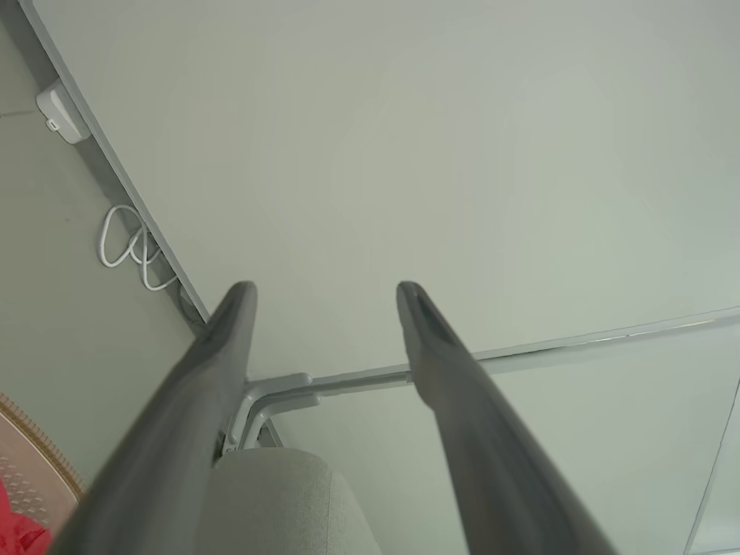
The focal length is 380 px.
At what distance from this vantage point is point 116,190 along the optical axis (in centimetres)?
72.2

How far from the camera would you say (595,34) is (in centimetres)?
55.3

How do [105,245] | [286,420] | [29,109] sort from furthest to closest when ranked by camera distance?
[286,420], [105,245], [29,109]

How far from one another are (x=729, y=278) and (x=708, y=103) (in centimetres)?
38.2

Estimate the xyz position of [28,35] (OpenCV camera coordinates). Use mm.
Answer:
(-594, -425, 571)

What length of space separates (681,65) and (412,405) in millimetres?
864

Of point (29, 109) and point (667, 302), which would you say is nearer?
point (29, 109)

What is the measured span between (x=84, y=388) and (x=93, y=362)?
0.04 m

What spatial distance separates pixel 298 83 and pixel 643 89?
53.9 cm

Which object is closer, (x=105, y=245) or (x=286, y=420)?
(x=105, y=245)

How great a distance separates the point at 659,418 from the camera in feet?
3.17

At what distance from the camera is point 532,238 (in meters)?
0.74

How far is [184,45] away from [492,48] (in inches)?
18.60

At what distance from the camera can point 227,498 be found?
2.033ft

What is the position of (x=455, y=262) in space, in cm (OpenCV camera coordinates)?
(17.1, -3.1, 76.7)

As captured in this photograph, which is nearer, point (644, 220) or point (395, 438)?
point (644, 220)

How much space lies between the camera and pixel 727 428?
0.97 metres

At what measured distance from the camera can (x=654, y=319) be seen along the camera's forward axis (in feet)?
2.78

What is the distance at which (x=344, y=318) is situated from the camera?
846mm

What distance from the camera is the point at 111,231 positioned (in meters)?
0.69

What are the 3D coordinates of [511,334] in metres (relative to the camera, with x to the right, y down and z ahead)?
(0.315, 0.126, 0.871)

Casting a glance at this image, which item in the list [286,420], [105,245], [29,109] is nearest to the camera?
[29,109]

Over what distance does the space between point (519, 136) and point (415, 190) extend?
0.617 feet
